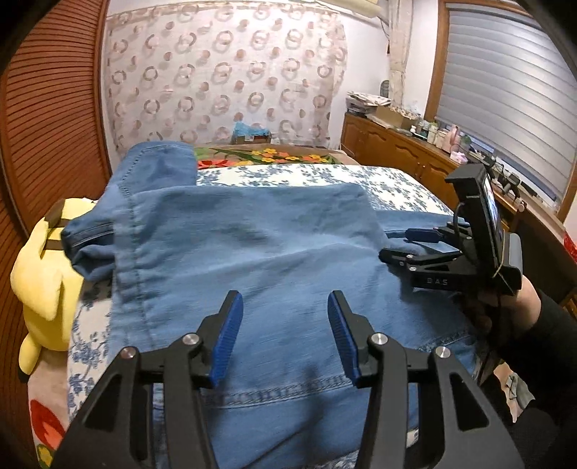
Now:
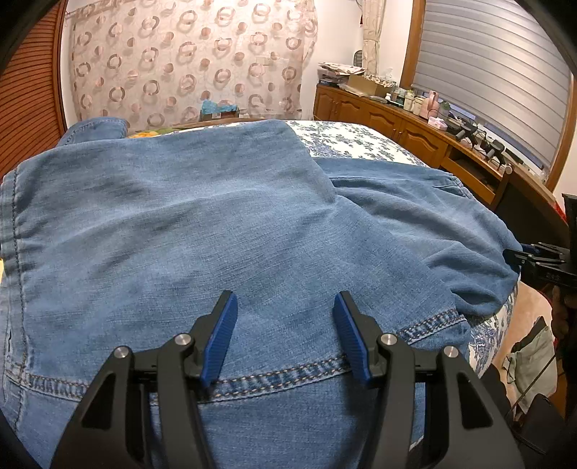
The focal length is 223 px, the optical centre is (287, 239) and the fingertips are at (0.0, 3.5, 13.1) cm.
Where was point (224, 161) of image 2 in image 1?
[319, 218]
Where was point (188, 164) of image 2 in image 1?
[294, 217]
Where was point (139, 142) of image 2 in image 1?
[254, 192]
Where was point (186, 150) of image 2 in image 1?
[293, 204]
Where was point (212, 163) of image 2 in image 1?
[311, 218]
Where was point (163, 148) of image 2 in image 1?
[272, 199]
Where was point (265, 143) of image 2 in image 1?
[348, 204]
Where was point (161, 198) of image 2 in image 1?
[279, 246]
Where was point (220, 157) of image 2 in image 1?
[317, 214]
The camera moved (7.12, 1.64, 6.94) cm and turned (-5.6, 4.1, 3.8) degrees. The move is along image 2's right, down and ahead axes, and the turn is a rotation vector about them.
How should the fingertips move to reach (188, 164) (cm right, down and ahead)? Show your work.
In image 1: (294, 217)
Lens distortion: too large to triangulate
Estimated depth ≈ 16.5 cm
Right of the camera ≈ -8.3 cm
Down from the camera ≈ -6.3 cm
From the fingertips = (right, down, depth) - fingertips = (-8.3, -6.3, 16.5) - (0.0, 3.5, 13.1) = (-8.3, -9.8, 3.4) cm
If I closed now, would that point be between the fingertips? no
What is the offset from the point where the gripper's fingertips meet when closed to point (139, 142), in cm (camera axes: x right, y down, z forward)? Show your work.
In image 1: (254, 192)
Lens distortion: too large to triangulate
Estimated depth ≈ 14.3 cm
Right of the camera ≈ -12.4 cm
Down from the camera ≈ -8.2 cm
From the fingertips = (right, down, depth) - fingertips = (-12.4, -8.2, 14.3) - (0.0, 3.5, 13.1) = (-12.4, -11.7, 1.2) cm
If I closed now, would that point be between the fingertips? no
